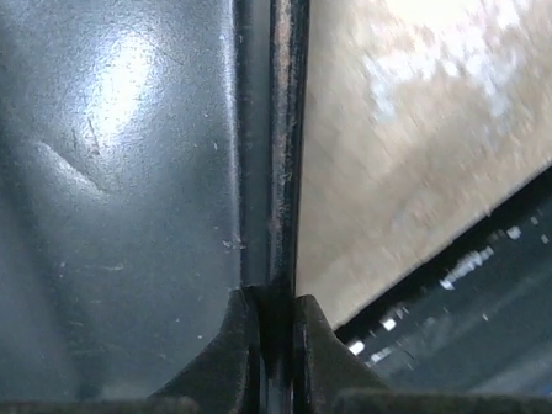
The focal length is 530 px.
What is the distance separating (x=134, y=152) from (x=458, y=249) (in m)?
0.092

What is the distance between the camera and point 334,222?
0.146m

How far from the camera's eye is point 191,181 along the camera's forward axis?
0.141 m

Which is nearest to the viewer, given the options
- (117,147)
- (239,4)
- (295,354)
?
(295,354)

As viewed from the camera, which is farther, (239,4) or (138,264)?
(138,264)

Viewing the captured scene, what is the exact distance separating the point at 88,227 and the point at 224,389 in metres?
0.088

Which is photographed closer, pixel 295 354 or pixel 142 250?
pixel 295 354

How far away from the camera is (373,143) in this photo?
0.438ft

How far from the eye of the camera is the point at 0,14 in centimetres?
12.3

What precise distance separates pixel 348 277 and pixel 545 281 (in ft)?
0.187

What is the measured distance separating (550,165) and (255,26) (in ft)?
0.267

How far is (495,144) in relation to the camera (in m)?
0.133

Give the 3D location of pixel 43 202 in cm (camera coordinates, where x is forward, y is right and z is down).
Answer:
(14.8, -6.4, -0.1)

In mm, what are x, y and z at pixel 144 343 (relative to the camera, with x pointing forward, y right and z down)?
(173, -43, 45)

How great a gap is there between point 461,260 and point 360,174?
41mm

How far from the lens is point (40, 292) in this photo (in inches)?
6.50

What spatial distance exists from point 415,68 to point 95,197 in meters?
0.089

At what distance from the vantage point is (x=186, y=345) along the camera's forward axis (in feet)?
0.563

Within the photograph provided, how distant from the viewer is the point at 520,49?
0.397ft

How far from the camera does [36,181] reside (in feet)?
0.477

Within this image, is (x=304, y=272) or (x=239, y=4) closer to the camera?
(x=239, y=4)

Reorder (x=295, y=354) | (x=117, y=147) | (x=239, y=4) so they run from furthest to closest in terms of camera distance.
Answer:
(x=117, y=147), (x=239, y=4), (x=295, y=354)

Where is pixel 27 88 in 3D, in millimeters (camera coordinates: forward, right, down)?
(131, -60, -28)
